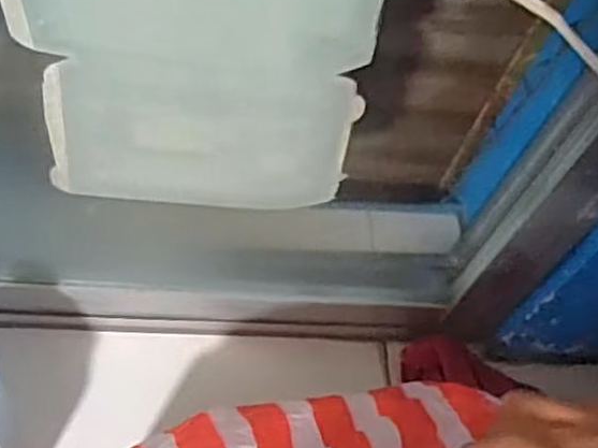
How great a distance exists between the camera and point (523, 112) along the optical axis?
835mm

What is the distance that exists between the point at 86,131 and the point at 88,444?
341mm

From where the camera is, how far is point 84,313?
75.9cm

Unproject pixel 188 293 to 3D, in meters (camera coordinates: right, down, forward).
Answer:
(-0.118, 0.074, 0.764)

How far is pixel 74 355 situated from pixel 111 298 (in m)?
0.075

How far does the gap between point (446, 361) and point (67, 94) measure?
465 millimetres

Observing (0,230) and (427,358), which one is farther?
(427,358)

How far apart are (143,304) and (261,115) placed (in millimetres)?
297

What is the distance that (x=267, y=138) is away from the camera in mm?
578

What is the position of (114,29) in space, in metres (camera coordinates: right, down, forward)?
(-0.120, -0.123, 0.476)

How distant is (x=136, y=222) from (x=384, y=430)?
12.84 inches

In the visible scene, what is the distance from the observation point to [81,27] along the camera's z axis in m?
0.472

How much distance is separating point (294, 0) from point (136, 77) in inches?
4.67

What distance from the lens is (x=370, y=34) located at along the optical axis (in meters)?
0.499

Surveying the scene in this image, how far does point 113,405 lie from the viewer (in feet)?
2.432

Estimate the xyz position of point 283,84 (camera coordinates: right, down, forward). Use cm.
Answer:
(-1.4, -9.6, 53.6)

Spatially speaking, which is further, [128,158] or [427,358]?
[427,358]

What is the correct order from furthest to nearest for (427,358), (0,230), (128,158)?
(427,358)
(0,230)
(128,158)

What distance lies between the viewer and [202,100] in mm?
540

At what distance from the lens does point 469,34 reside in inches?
33.66

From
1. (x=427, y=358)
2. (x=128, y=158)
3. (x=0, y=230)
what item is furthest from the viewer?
(x=427, y=358)

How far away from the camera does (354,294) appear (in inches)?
31.95
